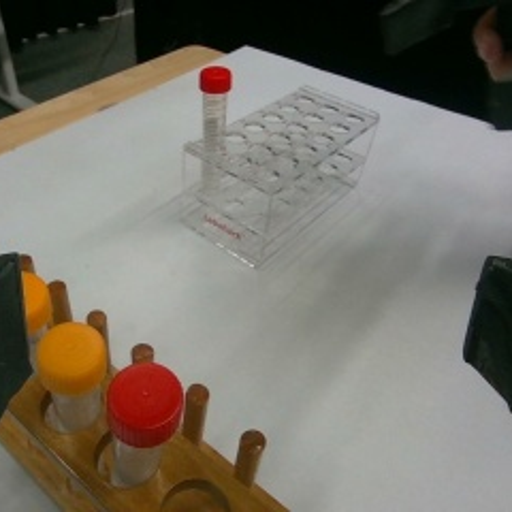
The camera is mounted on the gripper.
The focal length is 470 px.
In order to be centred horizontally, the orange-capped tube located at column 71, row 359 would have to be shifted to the right.
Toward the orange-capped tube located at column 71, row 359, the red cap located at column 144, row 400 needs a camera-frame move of 24 mm left, 7 mm up and 16 mm forward.
